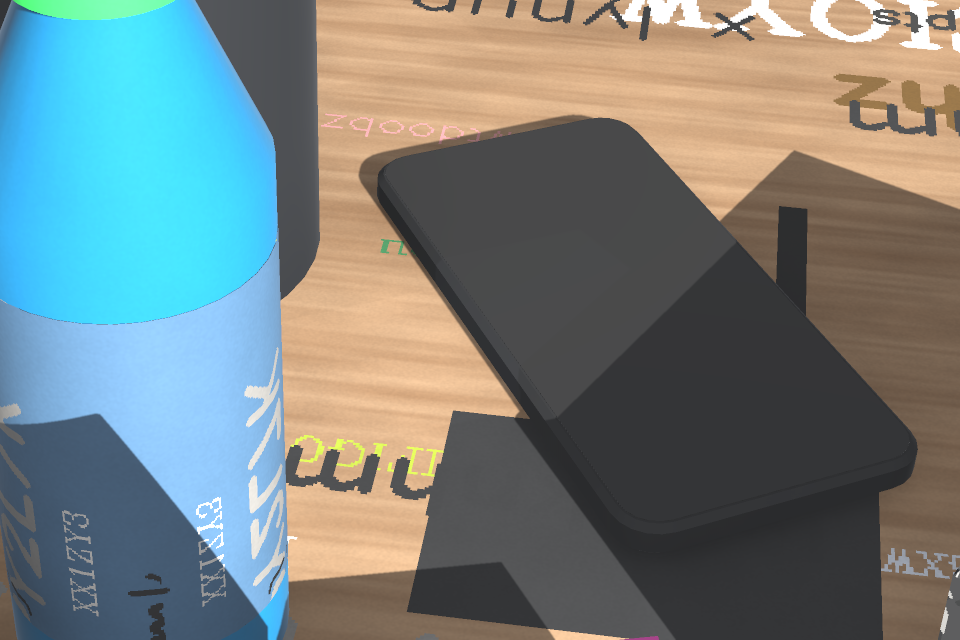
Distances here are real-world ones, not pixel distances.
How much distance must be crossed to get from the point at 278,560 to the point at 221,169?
0.090 metres

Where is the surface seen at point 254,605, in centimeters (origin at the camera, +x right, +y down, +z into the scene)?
(-4.1, 5.2, 38.0)

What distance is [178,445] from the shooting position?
1.136 ft

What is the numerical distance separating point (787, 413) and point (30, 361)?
0.580ft

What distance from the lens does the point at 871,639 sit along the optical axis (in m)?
0.404

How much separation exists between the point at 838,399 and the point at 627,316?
0.171 feet

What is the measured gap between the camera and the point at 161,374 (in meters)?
0.336

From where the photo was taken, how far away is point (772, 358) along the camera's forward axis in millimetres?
461

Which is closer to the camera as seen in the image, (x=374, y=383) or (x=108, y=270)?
(x=108, y=270)

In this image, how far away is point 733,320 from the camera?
47.2 cm

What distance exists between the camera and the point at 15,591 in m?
0.381

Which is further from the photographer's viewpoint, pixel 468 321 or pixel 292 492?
pixel 468 321

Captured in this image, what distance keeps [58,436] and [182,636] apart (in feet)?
0.163

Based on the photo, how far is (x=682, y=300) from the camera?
47.7 cm

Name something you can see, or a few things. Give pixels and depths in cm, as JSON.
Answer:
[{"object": "phone", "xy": [642, 335], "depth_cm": 46.6}]

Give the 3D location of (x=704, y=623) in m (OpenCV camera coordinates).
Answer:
(0.044, 0.059, 0.406)

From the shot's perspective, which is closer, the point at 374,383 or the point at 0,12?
the point at 0,12

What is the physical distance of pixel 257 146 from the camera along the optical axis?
13.18 inches
